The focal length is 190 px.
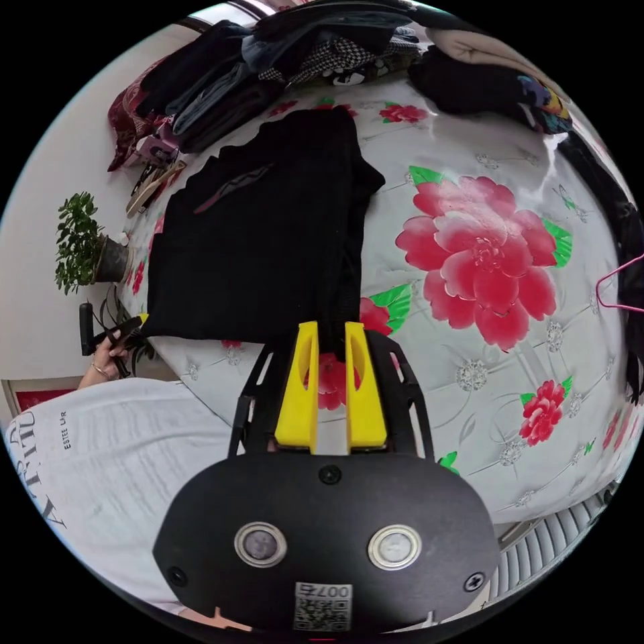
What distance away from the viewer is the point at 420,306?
0.532ft

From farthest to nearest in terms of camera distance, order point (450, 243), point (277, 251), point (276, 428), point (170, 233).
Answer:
point (170, 233) > point (277, 251) > point (450, 243) > point (276, 428)

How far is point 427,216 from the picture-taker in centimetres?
15.8

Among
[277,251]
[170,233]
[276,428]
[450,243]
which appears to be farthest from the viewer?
[170,233]

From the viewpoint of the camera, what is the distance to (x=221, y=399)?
0.25 metres

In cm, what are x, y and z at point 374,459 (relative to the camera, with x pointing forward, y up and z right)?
(4.7, -3.9, 1.5)

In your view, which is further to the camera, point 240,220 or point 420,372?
point 240,220

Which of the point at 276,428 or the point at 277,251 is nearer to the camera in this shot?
the point at 276,428

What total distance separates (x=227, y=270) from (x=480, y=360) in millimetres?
324

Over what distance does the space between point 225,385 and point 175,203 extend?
463 mm

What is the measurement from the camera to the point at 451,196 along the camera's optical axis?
0.480 ft

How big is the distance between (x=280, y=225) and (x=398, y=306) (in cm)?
17.3

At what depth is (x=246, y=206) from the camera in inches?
9.32

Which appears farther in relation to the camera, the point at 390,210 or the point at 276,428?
the point at 390,210

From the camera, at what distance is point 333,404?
189mm

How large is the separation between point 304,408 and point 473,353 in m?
0.17

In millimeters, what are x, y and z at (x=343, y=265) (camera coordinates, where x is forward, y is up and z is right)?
(180, 62, 20)

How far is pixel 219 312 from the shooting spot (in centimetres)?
24.0

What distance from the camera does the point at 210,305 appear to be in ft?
0.81

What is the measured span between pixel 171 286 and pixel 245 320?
0.727 feet

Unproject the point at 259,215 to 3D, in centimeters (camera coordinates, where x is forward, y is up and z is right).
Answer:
(22.6, 15.7, -8.8)

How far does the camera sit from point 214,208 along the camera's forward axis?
0.27 m

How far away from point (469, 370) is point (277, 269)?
232 millimetres
